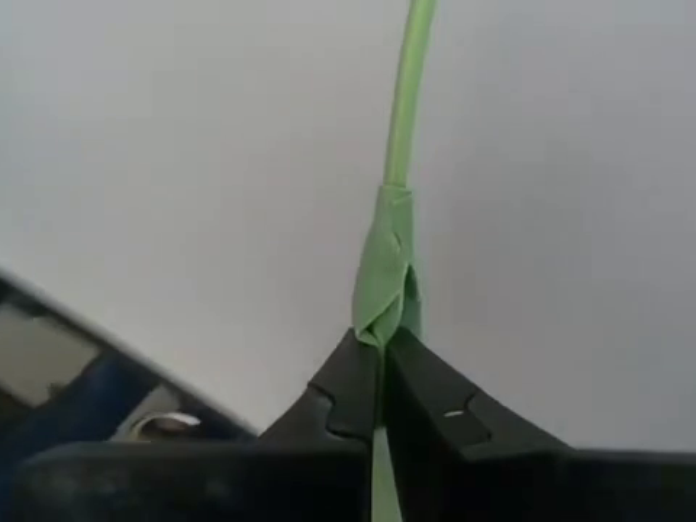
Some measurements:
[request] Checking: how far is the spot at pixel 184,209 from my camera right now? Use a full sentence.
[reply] The spot at pixel 184,209 lies at roughly 20.2 centimetres from the camera.
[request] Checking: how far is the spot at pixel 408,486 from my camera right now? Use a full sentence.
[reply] The spot at pixel 408,486 lies at roughly 8.0 centimetres from the camera.
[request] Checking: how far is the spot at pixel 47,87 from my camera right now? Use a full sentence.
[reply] The spot at pixel 47,87 lies at roughly 20.2 centimetres from the camera.
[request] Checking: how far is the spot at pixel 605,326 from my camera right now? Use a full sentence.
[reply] The spot at pixel 605,326 lies at roughly 16.1 centimetres from the camera.
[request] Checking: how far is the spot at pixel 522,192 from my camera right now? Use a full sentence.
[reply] The spot at pixel 522,192 lies at roughly 15.4 centimetres from the camera.
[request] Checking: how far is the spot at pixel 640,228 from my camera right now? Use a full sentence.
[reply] The spot at pixel 640,228 lies at roughly 14.6 centimetres from the camera.
